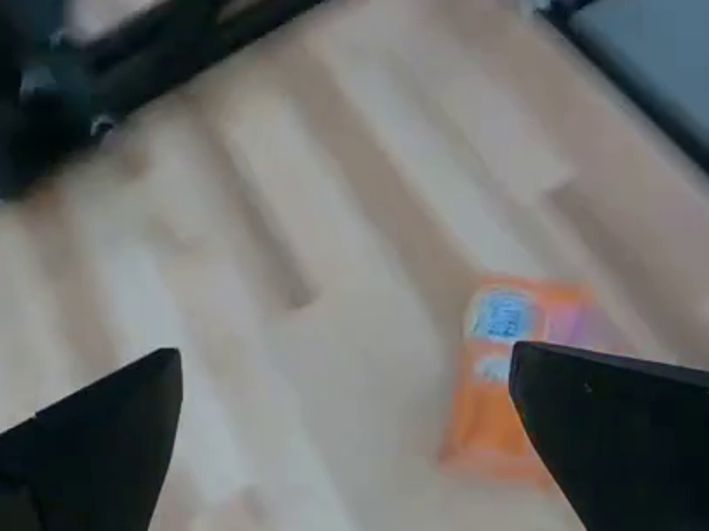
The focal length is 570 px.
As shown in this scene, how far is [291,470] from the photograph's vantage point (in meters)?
0.33

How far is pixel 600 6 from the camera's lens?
0.42 m

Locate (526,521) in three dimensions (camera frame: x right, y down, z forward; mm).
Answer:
(89, 134, 302)

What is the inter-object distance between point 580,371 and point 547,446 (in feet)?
0.06

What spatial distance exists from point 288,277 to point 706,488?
0.32 metres

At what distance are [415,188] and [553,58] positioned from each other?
0.14 meters

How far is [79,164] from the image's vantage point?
1.456ft

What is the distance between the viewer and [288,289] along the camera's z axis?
1.225 ft

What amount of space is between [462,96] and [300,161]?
4.83 inches

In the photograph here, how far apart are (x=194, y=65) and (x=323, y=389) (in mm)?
288

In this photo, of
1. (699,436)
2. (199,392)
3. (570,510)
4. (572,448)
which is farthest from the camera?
(199,392)

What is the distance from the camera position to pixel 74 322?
0.39 metres

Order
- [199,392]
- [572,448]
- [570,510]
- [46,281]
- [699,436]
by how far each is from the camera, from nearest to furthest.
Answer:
[699,436], [572,448], [570,510], [199,392], [46,281]

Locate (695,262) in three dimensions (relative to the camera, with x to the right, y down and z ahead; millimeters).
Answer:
(192, -2, 341)

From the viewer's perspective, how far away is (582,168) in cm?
37.5

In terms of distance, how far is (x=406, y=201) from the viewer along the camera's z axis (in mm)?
385

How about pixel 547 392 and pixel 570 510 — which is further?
pixel 570 510

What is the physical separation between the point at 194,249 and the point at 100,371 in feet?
0.35

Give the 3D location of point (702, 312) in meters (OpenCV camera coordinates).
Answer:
(0.190, 0.026, 0.330)

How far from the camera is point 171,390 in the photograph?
0.326ft

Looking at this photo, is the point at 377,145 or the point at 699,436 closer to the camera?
the point at 699,436

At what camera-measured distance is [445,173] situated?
0.39 meters
